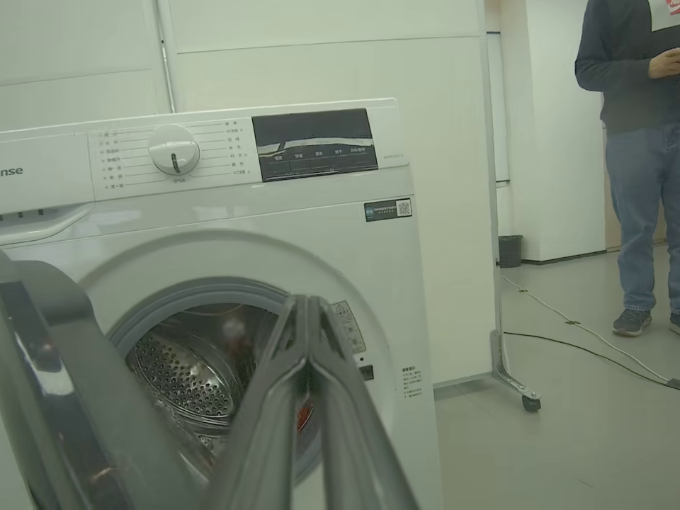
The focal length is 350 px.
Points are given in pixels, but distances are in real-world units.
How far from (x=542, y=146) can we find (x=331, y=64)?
8.899 ft

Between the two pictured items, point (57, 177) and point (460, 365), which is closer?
point (57, 177)

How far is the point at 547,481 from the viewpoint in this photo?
32.85 inches

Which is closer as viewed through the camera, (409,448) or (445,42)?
(409,448)

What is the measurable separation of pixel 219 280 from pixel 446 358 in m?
0.992

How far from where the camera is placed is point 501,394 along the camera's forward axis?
125.3cm

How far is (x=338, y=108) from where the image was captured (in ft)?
1.493

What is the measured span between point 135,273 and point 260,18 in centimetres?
87.8

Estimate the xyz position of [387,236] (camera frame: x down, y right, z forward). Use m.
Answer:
(-0.023, 0.063, 0.466)

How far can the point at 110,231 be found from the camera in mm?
390

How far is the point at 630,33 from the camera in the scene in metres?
1.347

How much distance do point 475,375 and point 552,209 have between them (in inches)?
99.02

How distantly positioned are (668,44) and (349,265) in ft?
5.435

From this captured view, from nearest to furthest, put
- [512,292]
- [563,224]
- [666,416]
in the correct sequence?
[666,416], [512,292], [563,224]

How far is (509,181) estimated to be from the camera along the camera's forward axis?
3.447 m

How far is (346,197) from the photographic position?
17.73 inches

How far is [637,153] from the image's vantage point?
4.834 feet

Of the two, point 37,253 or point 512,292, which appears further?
point 512,292

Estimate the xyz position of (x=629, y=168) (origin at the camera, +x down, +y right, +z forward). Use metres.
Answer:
(-0.363, 1.210, 1.510)

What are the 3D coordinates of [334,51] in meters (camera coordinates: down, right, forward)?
(-0.590, -0.016, 1.021)

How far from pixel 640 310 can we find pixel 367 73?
1.625 m

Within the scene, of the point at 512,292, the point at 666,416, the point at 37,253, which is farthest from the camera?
the point at 512,292

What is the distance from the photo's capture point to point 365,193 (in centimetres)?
45.6
